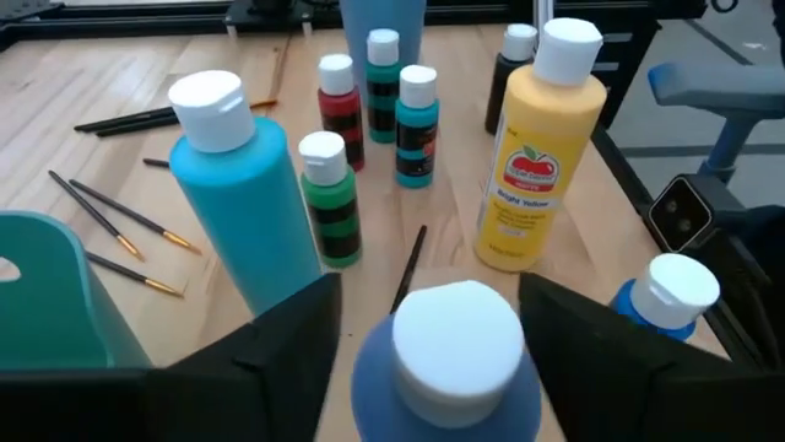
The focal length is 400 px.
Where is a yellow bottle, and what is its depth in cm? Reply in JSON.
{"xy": [555, 96], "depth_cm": 19.3}
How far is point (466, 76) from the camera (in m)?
0.482
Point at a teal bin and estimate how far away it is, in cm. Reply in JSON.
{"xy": [66, 332], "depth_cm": 21.7}
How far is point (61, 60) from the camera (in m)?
0.520
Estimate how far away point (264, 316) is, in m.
0.080
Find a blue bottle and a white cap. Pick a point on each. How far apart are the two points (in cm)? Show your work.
Blue bottle: at (229, 165), depth: about 15.9 cm
White cap: at (211, 108), depth: about 14.6 cm
Offset across the image: about 1.9 cm
Depth offset = 15.9 - 14.6 = 1.3 cm
Total distance = sqrt(offset across the image^2 + depth offset^2) = sqrt(1.9^2 + 1.3^2) = 2.3 cm
